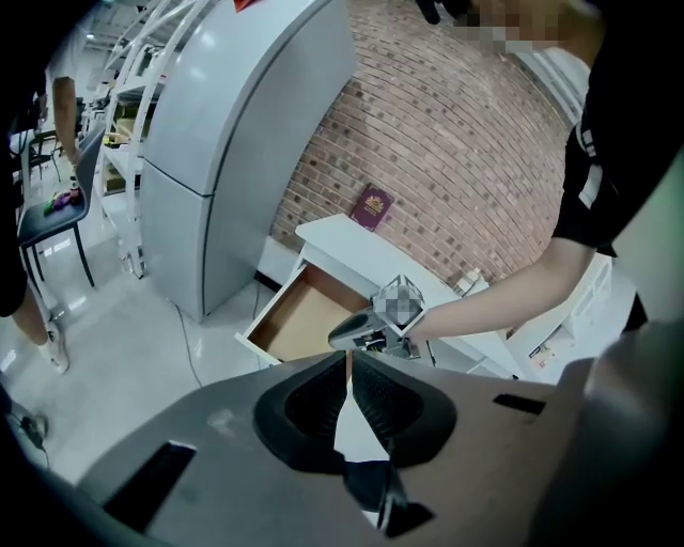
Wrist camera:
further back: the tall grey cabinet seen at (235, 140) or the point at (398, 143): the point at (398, 143)
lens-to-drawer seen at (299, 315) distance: 52 centimeters
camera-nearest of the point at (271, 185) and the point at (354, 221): the point at (271, 185)
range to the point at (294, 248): 105 centimeters
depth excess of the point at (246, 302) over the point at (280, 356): 52 centimeters
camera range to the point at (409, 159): 72 centimeters
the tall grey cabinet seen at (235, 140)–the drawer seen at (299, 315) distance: 59 centimeters
